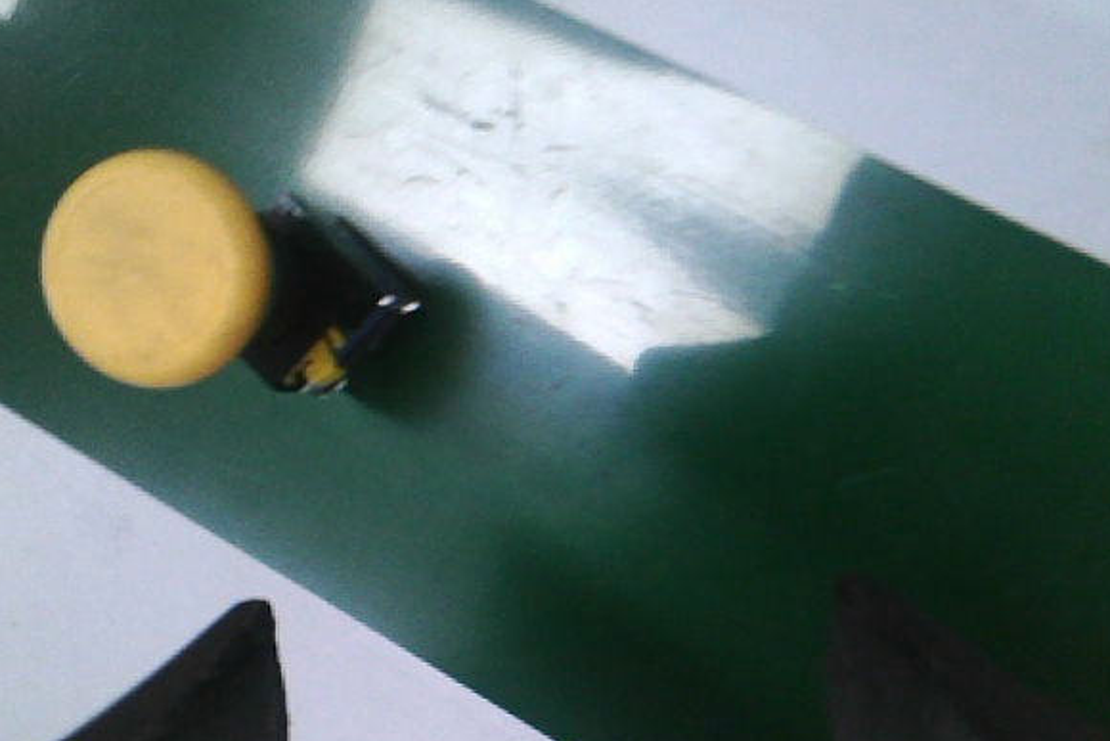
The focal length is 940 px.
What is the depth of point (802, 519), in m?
0.20
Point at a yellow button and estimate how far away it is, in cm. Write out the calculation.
Pixel: (154, 253)
Endpoints: (72, 186), (238, 352)
Size in pixels = √((238 - 72)² + (352 - 186)²) = 235 px
Actual size ≈ 3.6 cm
Distance from the camera = focal length · actual size / size in pixels = 940 · 3.6 / 235 = 14.4 cm
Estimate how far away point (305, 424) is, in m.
0.22
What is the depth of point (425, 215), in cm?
21.2
